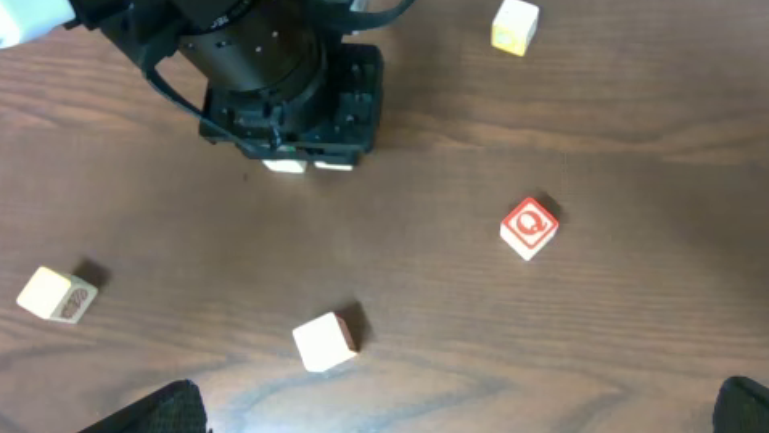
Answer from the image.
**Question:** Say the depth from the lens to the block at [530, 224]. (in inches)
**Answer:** That's 14.7 inches.

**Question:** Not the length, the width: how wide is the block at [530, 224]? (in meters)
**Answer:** Best guess: 0.036 meters.

